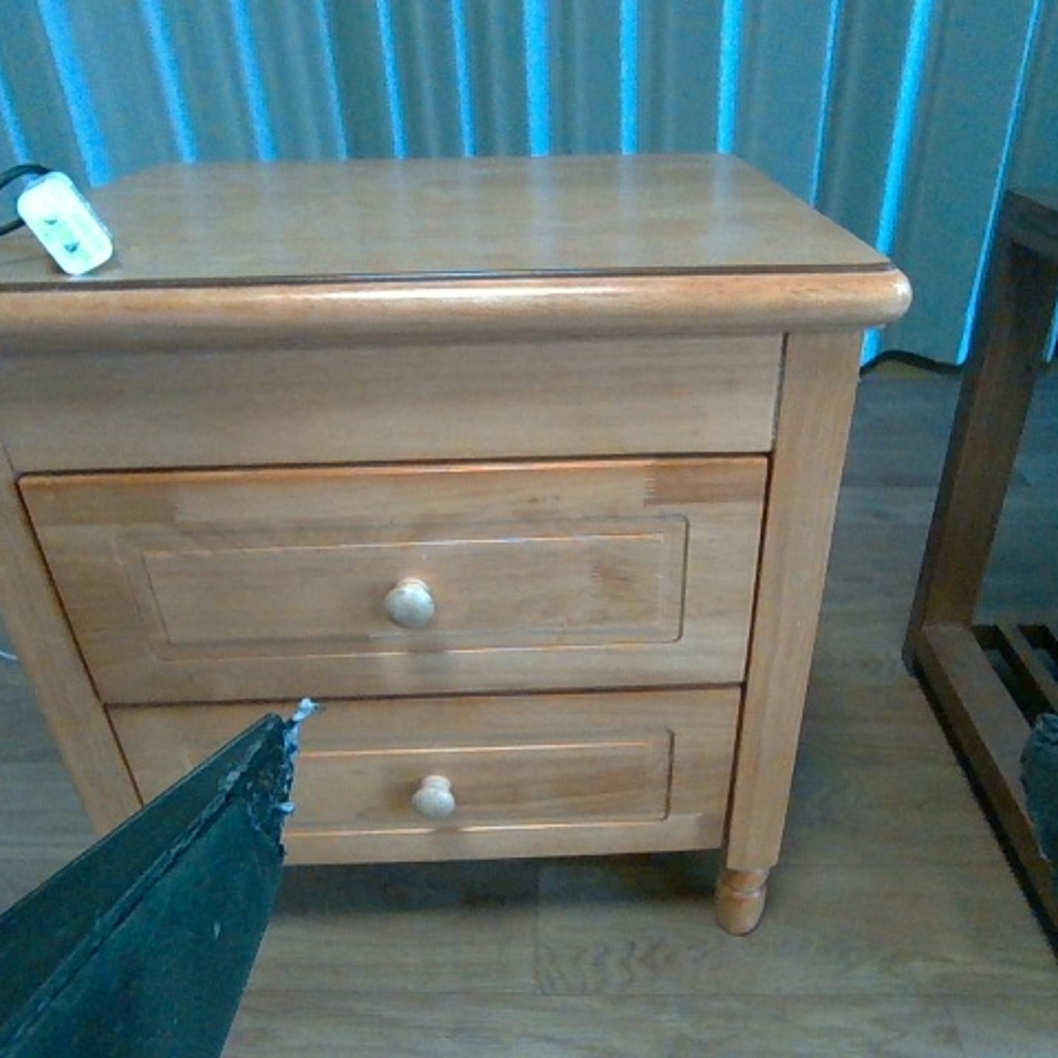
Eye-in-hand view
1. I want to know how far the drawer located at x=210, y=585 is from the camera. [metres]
0.466 metres
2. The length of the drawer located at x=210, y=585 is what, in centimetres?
37.1 centimetres
